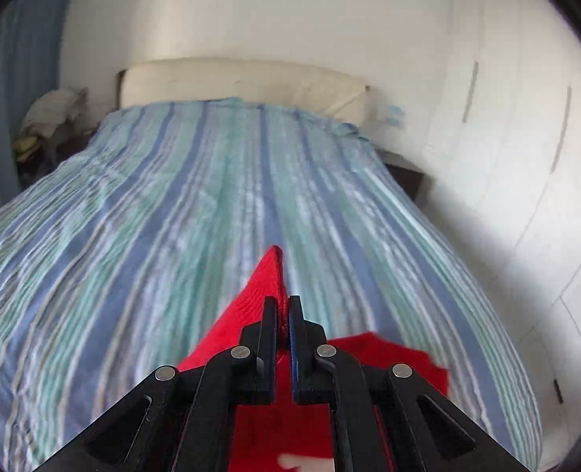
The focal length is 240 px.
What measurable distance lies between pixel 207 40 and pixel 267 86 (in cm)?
53.3

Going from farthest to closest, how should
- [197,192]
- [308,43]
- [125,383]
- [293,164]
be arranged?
1. [308,43]
2. [293,164]
3. [197,192]
4. [125,383]

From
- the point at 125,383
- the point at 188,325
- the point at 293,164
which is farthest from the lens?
the point at 293,164

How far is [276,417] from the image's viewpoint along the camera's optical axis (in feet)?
0.832

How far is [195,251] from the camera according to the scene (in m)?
0.499

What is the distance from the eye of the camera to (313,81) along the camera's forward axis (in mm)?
1182

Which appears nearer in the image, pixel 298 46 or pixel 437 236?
pixel 437 236

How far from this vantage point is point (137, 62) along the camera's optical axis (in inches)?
41.38

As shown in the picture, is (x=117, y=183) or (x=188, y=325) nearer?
(x=188, y=325)

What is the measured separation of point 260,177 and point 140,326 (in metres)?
0.671

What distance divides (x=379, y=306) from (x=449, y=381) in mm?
216

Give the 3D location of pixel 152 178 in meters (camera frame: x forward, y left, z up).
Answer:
(0.748, 0.486, 0.206)

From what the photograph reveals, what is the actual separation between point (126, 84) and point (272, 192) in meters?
1.283

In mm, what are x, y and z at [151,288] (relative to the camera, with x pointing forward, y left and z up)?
(395, 258, -99)

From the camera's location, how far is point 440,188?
141.4cm

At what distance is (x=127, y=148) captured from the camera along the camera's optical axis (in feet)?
3.059

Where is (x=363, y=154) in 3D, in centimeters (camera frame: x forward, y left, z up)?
(121.1, -39.5, 43.3)

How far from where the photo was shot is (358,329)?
39.7 cm

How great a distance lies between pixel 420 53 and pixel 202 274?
6.122 feet

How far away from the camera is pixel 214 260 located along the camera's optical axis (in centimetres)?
48.6

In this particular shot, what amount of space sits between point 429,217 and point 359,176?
0.877 metres

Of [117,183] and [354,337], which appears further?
[117,183]

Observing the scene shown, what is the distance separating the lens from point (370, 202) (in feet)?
2.681
